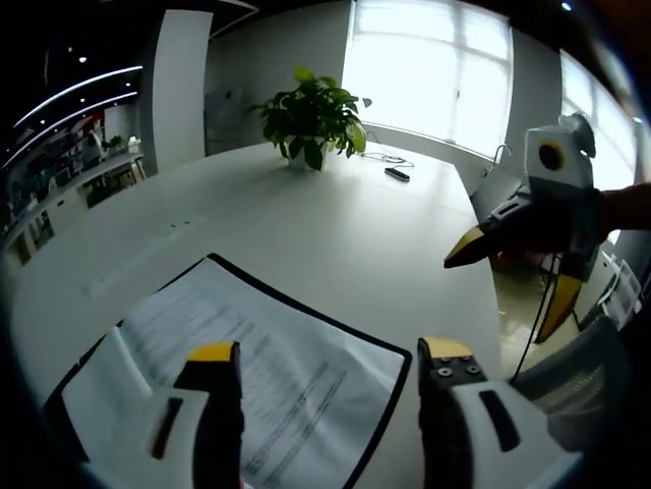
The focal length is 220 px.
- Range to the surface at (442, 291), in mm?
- 283 millimetres
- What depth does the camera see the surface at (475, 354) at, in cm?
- 19.3 centimetres
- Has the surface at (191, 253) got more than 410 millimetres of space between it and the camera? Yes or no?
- no
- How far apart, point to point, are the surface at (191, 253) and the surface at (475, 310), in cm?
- 45.6 centimetres
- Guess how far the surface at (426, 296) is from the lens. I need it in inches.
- 10.8 inches
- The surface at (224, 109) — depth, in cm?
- 239.0 centimetres
